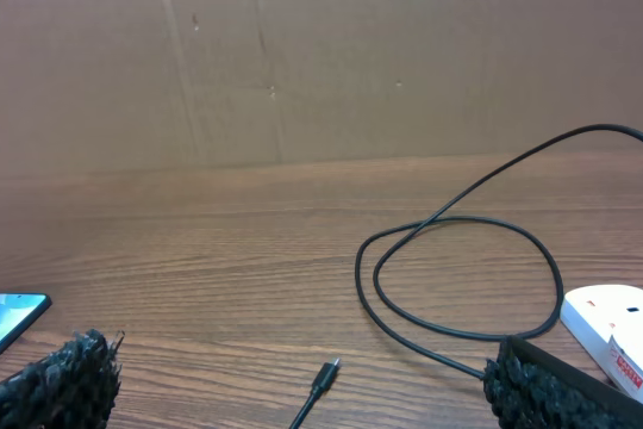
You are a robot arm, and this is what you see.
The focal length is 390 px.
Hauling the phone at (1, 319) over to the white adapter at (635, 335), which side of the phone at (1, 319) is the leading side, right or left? right
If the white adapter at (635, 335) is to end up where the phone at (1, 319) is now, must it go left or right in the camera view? left
